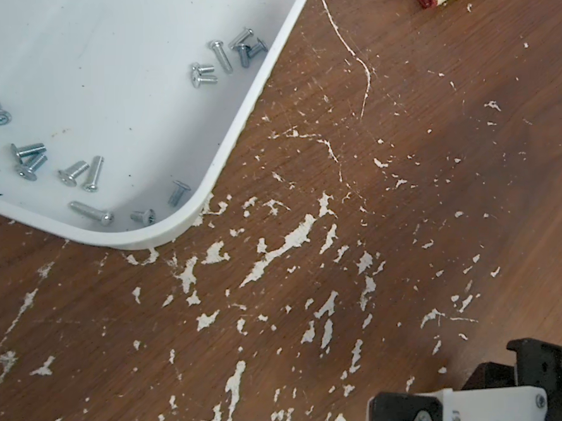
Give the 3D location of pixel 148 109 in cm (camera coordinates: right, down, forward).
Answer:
(-8.5, -6.5, 32.7)

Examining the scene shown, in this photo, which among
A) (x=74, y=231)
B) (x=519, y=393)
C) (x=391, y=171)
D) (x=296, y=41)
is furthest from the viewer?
(x=296, y=41)

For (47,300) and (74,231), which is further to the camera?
(47,300)

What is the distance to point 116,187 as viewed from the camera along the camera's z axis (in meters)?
0.309

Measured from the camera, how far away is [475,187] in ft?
1.132

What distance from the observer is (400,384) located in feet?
0.958

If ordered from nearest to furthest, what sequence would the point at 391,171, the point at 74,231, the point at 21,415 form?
the point at 74,231 → the point at 21,415 → the point at 391,171

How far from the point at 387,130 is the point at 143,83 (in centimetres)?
18.2

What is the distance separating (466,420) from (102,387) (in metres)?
0.207

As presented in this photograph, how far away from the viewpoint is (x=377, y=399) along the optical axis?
0.180m

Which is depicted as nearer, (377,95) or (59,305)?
(59,305)

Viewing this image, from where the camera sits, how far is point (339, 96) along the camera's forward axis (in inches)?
13.91

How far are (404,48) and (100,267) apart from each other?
11.37 inches

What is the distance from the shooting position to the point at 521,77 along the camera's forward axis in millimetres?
388

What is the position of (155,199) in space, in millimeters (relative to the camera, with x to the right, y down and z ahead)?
(-76, -7, 309)

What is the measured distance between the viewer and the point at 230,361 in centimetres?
28.7

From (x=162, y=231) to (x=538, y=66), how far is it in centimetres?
39.1

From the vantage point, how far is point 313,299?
0.303 meters

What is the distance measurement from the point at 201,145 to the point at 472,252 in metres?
0.222

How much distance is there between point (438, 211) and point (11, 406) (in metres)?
0.293

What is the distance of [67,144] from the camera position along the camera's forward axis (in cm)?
31.4

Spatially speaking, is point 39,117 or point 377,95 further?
point 377,95

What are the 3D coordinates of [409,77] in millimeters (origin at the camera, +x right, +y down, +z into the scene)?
(117, -113, 368)
